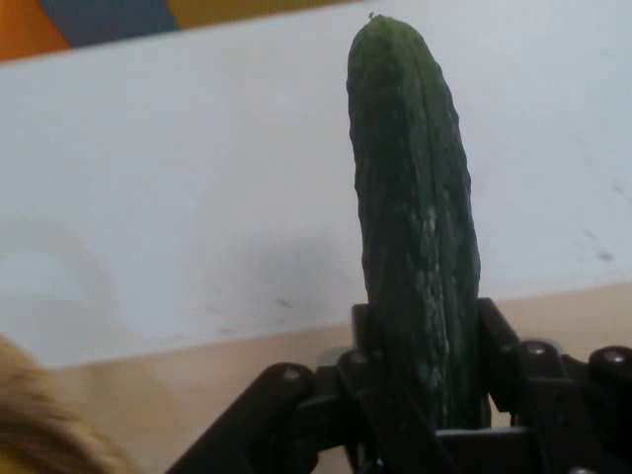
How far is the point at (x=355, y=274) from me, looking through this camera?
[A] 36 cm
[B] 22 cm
[A] 36 cm
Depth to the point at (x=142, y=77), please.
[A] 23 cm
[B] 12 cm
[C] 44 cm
[C] 44 cm
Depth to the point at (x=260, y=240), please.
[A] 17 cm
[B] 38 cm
[B] 38 cm
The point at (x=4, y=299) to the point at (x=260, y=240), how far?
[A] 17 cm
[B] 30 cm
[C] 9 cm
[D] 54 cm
[A] 17 cm
